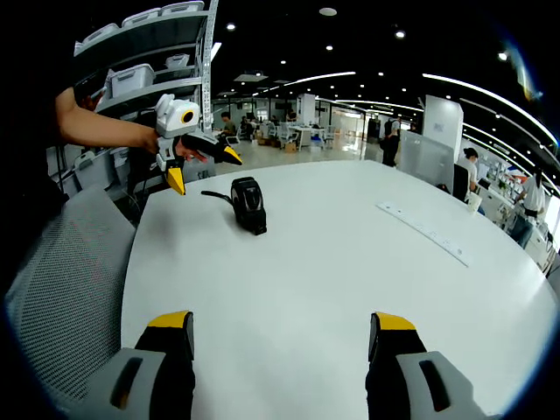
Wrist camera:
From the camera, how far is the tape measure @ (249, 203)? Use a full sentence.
The estimated depth of the tape measure @ (249, 203) from the camera is 31.5cm.

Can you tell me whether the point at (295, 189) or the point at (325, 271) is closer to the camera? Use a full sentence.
In the comparison between the point at (295, 189) and the point at (325, 271), the closer to the camera is the point at (325, 271).

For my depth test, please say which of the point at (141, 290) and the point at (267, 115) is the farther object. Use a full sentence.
In terms of distance to the camera, between the point at (141, 290) and the point at (267, 115) the larger belongs to the point at (267, 115).

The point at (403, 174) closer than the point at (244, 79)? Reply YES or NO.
YES

